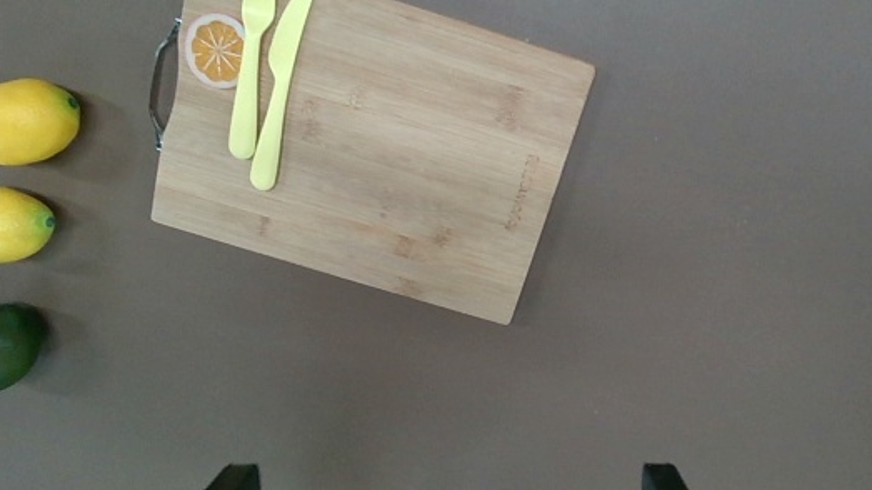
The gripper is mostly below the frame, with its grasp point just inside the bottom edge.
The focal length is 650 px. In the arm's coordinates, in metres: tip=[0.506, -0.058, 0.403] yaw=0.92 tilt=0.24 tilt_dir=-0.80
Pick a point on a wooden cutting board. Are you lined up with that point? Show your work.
Wooden cutting board: at (430, 125)
Spot straight below the gripper: (497, 157)
Gap right in the image ≈ -0.055 m
Gap up in the image ≈ 0.027 m
Image right, in the arm's axes = (cos(yaw), sin(yaw)) = (cos(0.92), sin(0.92)) = (0.606, 0.796)
Image up, in the arm's axes = (-sin(yaw), cos(yaw)) = (-0.796, 0.606)
Move = gap right · image right + gap up · image up = -0.055 · (0.606, 0.796) + 0.027 · (-0.796, 0.606) = (-0.055, -0.027) m
Target = tip + move = (0.506, -0.058) + (-0.055, -0.027) = (0.451, -0.085) m
Length of the move = √((-0.055)² + (-0.027)²) = 0.061 m
Lined up (within 0.02 m)? 0.061 ≥ 0.02, so no
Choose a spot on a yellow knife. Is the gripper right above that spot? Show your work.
Yellow knife: at (290, 27)
Spot straight below the gripper: (497, 157)
Gap right in the image ≈ -0.162 m
Gap up in the image ≈ 0.109 m
Image right, in the arm's axes = (cos(yaw), sin(yaw)) = (cos(0.92), sin(0.92)) = (0.606, 0.796)
Image up, in the arm's axes = (-sin(yaw), cos(yaw)) = (-0.796, 0.606)
Move = gap right · image right + gap up · image up = -0.162 · (0.606, 0.796) + 0.109 · (-0.796, 0.606) = (-0.185, -0.063) m
Target = tip + move = (0.506, -0.058) + (-0.185, -0.063) = (0.321, -0.121) m
Length of the move = √((-0.185)² + (-0.063)²) = 0.195 m
Lined up (within 0.02 m)? 0.195 ≥ 0.02, so no
